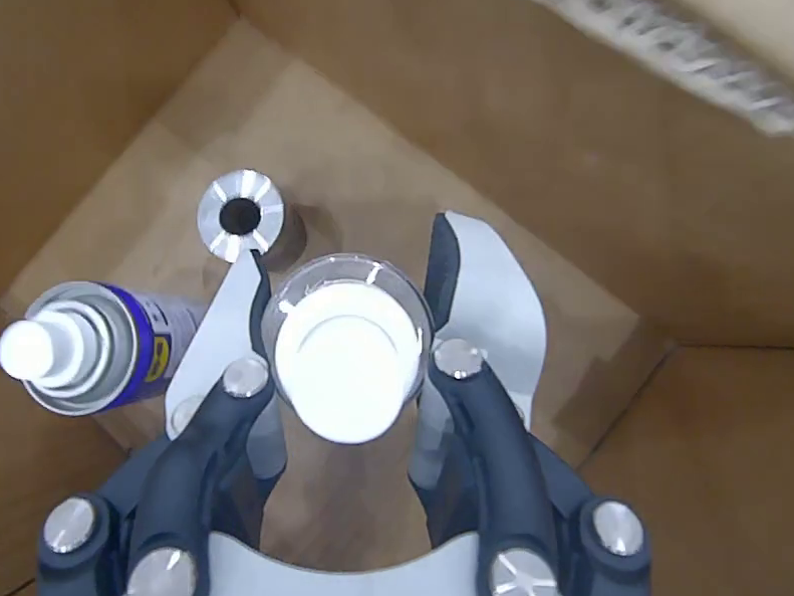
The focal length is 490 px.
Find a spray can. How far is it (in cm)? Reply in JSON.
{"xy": [87, 348], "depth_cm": 15.7}
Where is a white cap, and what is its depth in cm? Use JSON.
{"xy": [346, 355], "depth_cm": 8.6}
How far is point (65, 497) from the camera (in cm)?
19.8
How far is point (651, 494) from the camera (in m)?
0.171
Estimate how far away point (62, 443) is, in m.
0.222
